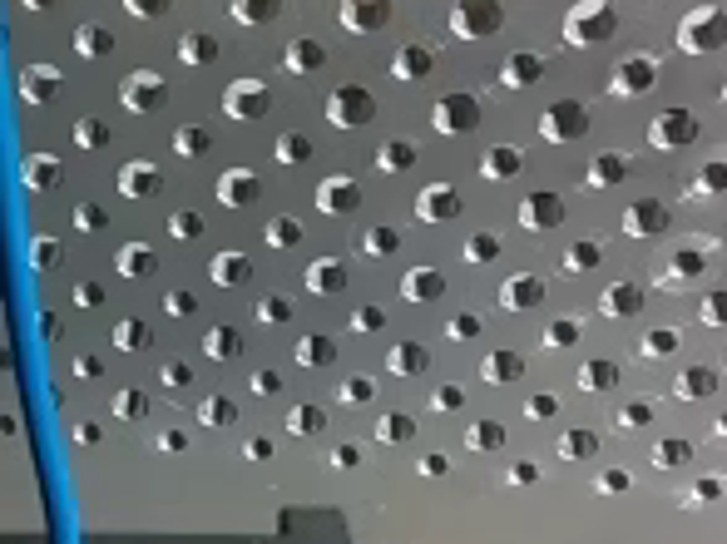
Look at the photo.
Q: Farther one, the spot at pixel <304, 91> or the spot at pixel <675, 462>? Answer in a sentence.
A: That would be the spot at pixel <675, 462>.
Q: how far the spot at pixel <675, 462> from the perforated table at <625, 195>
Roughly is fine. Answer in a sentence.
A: I get 7 cm.
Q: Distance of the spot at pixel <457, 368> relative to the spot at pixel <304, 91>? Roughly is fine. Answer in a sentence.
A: I get 8 cm.
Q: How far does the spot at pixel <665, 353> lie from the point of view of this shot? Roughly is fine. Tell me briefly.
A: Looks like 33 cm.
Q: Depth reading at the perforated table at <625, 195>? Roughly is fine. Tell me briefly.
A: Depth: 31 cm.
